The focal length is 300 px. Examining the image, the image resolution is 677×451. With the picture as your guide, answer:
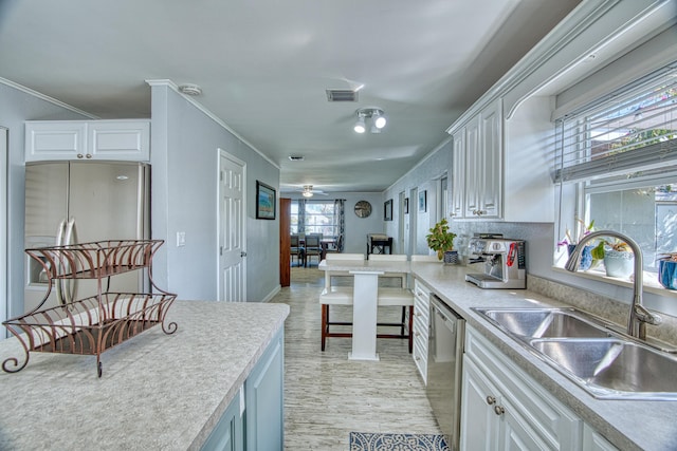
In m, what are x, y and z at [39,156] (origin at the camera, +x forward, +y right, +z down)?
(2.25, -2.22, -0.51)

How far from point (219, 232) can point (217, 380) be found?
2466 millimetres

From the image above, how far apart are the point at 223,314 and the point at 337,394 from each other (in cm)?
137

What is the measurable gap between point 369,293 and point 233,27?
7.31ft

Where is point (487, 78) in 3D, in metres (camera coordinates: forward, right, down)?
(2.03, 0.99, -0.98)

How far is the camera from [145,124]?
2.19m

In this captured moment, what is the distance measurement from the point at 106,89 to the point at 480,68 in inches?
104

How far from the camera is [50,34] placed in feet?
5.26

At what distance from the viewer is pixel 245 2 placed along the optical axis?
53.4 inches

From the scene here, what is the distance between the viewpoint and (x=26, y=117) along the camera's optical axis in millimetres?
2279

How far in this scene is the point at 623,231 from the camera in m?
1.44

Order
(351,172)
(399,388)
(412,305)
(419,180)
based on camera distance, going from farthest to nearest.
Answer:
(351,172) > (419,180) > (412,305) > (399,388)

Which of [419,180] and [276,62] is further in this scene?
[419,180]

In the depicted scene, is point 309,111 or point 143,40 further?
point 309,111

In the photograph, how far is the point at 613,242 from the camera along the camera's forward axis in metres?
1.44

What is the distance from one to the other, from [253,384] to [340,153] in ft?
12.3

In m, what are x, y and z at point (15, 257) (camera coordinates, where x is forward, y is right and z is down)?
(2.20, -2.34, 0.23)

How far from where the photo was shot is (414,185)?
5.43 metres

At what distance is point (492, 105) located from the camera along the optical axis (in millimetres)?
1919

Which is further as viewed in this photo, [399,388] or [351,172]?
[351,172]

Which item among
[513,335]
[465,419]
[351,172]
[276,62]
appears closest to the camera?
[513,335]

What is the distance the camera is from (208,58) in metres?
1.84

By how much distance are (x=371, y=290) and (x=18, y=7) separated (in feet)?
9.15
